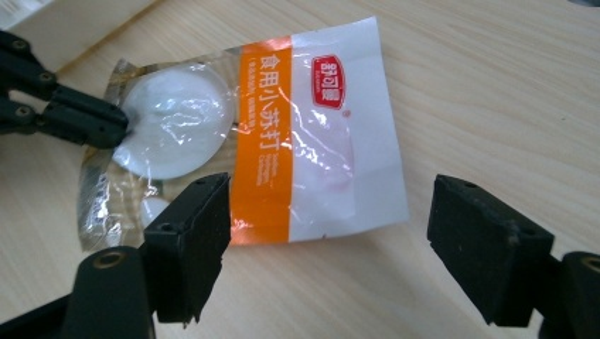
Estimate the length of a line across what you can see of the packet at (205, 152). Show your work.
Real size ≈ 20.3 cm
Edge pixels: (83, 174), (392, 120)
Apparent size = sqrt((392 - 83)^2 + (174 - 120)^2) = 314 px
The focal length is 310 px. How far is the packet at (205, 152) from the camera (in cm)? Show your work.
Depth = focal length * real size / apparent size = 310 * 20.3 / 314 = 20.0 cm
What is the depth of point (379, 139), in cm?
17.6
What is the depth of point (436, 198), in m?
0.10
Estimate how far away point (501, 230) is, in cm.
6.9
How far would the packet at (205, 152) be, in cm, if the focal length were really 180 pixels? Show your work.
Depth = focal length * real size / apparent size = 180 * 20.3 / 314 = 11.6 cm
